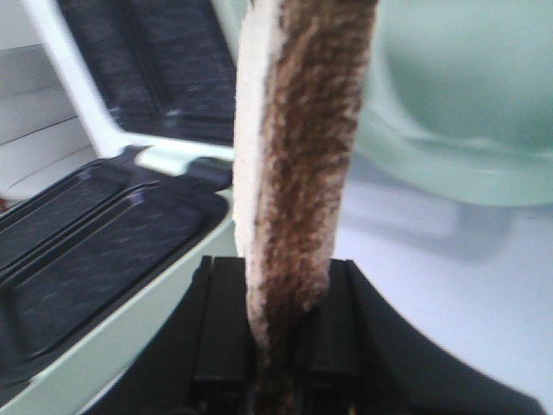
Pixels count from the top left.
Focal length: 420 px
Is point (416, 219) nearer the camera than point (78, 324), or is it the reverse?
Point (78, 324).
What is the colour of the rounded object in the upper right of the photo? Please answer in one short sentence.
The rounded object is pale green.
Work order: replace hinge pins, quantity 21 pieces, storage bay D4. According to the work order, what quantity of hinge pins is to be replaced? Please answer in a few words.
21 pieces
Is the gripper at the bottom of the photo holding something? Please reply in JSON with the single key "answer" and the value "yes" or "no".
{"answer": "yes"}
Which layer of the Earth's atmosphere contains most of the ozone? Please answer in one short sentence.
The stratosphere contains most of the ozone.
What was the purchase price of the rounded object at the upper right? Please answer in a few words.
The photo cannot tell.
